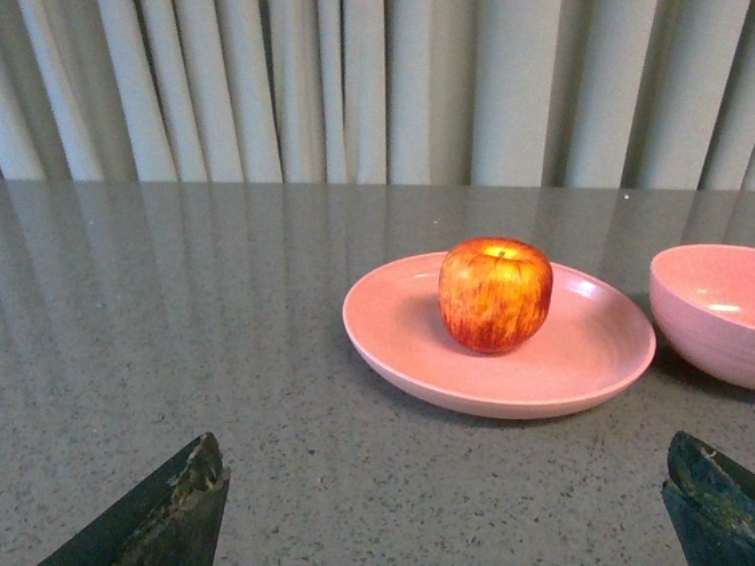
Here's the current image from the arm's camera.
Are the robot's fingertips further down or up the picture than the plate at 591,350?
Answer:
In the picture, the robot's fingertips appear further down.
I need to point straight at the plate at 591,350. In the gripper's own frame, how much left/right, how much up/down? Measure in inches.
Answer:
It's 4.8 in right and 4.5 in down in the gripper's frame.
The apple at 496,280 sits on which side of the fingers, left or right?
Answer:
Right!
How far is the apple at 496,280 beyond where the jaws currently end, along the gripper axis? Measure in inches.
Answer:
The apple at 496,280: 7.7 in.
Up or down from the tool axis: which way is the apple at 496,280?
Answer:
To aim directly at the apple at 496,280, the end effector must shift, in its own frame, down.
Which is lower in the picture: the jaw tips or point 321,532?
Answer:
Point 321,532 is lower in the picture.
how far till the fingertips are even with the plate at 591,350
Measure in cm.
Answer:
Roughly 21.1 cm ahead of the tips.
